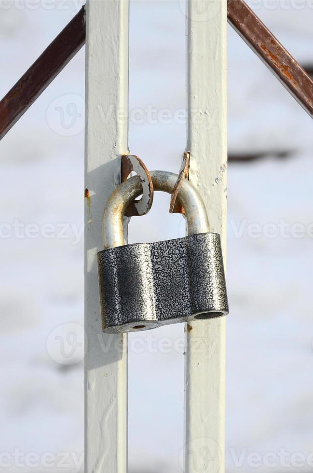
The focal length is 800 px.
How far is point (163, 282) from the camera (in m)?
0.51
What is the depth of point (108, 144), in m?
0.56
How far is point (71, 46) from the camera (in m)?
0.58
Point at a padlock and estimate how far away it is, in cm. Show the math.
Position in the image: (159, 265)
Endpoints: (158, 326), (159, 171)
Size in the image = √((159 − 158)² + (326 − 171)²) = 155 px
True size ≈ 9.8 cm
Distance from the camera = focal length × true size / size in the image = 800 × 9.8 / 155 = 50.6 cm
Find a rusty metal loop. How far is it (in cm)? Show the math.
Position in the image: (145, 184)
Endpoints: (131, 154), (143, 215)
Size in the image = √((143 − 131)² + (215 − 154)²) = 62 px
True size ≈ 4.1 cm
Distance from the camera = focal length × true size / size in the image = 800 × 4.1 / 62 = 52.9 cm
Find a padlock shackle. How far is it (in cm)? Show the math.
Position in the image: (135, 190)
Endpoints: (103, 214), (200, 198)
Size in the image = √((200 − 103)² + (214 − 198)²) = 98 px
True size ≈ 6.5 cm
Distance from the camera = focal length × true size / size in the image = 800 × 6.5 / 98 = 53.1 cm
